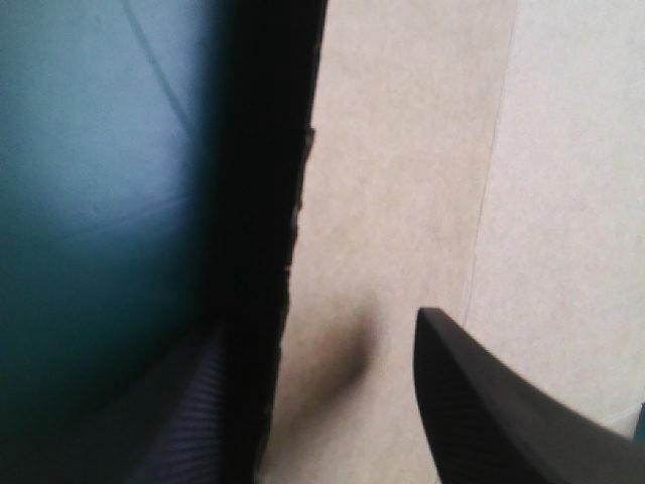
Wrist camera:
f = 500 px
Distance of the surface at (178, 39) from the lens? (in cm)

~11.0 centimetres

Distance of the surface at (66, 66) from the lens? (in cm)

~9.9 centimetres

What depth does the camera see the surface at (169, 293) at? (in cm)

~11.9 centimetres

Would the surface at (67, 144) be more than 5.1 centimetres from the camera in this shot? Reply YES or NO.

YES

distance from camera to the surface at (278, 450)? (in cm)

~12.0 centimetres

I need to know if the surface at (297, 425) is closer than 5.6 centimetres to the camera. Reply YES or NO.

NO

